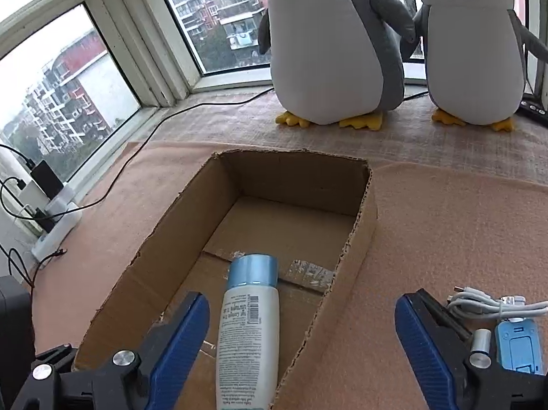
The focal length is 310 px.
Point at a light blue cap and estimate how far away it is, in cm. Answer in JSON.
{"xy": [253, 268], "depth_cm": 24.1}
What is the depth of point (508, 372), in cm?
6.2
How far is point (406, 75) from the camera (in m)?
0.407
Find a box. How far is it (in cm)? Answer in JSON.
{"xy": [300, 207], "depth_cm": 30.4}
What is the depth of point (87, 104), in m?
0.510
